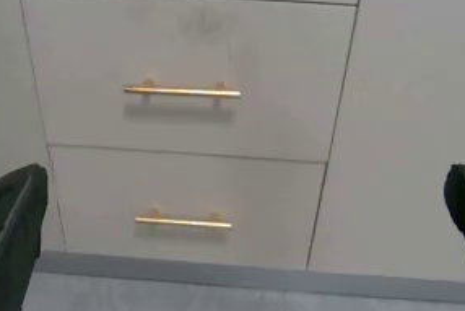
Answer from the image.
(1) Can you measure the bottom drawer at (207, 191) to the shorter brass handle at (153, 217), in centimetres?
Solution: I'd say 10.8 centimetres.
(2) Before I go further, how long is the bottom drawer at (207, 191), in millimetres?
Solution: around 420 millimetres
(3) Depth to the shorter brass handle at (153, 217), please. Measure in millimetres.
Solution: About 875 millimetres.
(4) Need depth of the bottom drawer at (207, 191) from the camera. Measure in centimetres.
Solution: Depth: 83.1 centimetres.
